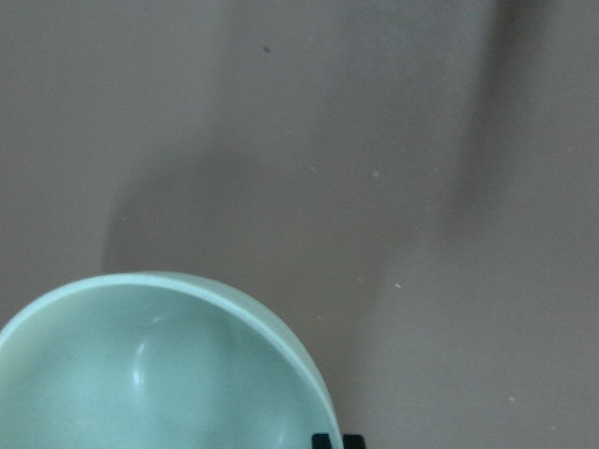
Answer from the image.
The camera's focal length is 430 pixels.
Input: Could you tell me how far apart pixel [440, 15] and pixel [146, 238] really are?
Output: approx. 18.0 cm
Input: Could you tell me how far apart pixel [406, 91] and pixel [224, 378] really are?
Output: approx. 16.5 cm
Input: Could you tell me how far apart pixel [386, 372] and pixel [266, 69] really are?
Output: approx. 15.9 cm
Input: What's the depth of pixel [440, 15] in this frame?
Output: approx. 20.1 cm
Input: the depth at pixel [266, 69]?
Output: approx. 20.8 cm
